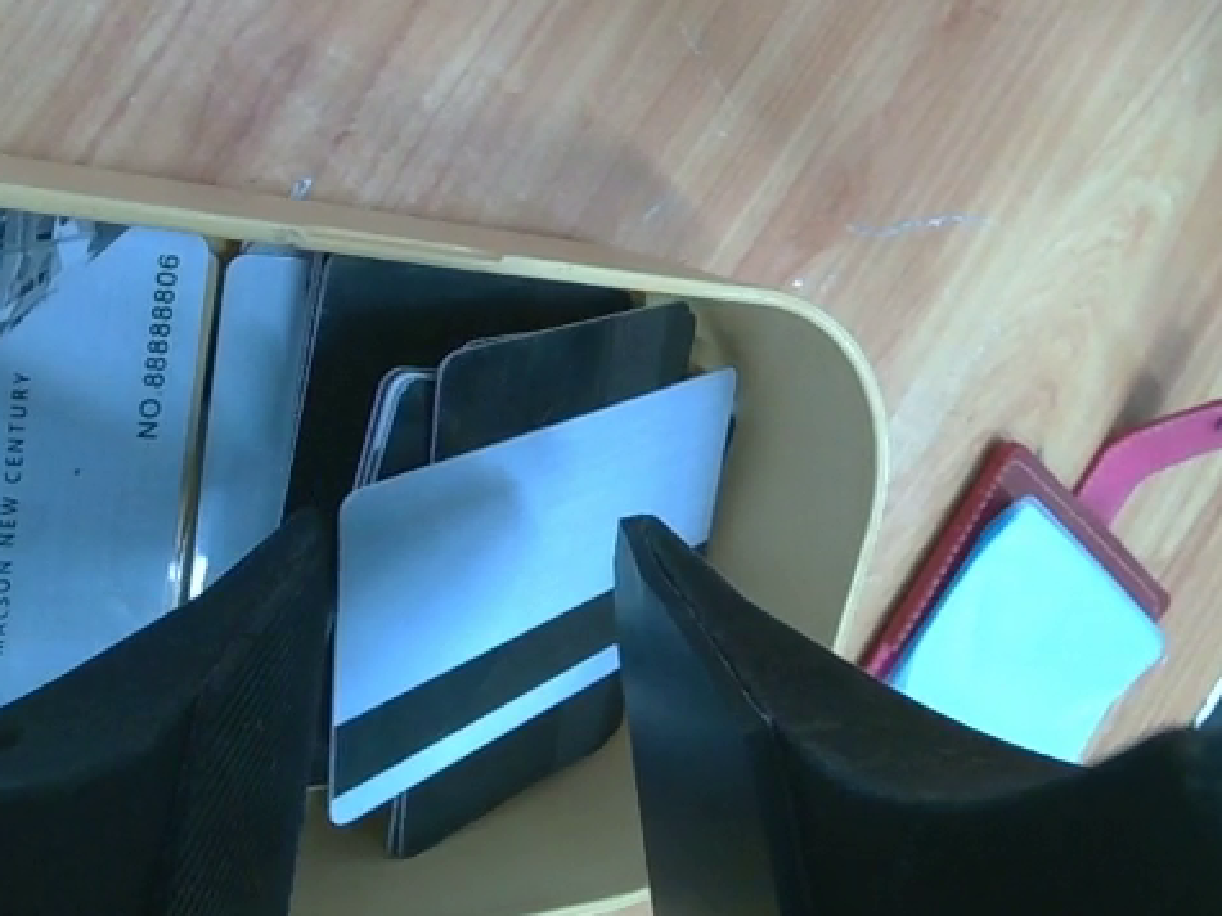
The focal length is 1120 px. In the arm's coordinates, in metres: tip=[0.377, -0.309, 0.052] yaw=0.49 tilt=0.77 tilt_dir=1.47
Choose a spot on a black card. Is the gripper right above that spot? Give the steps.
Black card: at (536, 379)
Going straight down, the gripper lands at: (466, 505)
Offset right in the picture ~ 0.014 m
Offset up in the picture ~ 0.015 m
Picture right, in the arm's axes = (cos(yaw), sin(yaw)) = (cos(0.49), sin(0.49)) = (0.882, 0.471)
Picture up, in the arm's axes = (-sin(yaw), cos(yaw)) = (-0.471, 0.882)
Move = offset right * picture right + offset up * picture up = 0.014 * (0.882, 0.471) + 0.015 * (-0.471, 0.882) = (0.005, 0.020) m
Goal = tip + move = (0.377, -0.309) + (0.005, 0.020) = (0.382, -0.289) m
Length of the move = sqrt(0.005**2 + 0.020**2) = 0.021 m
Lined up (within 0.02 m)? 0.021 >= 0.02, so no
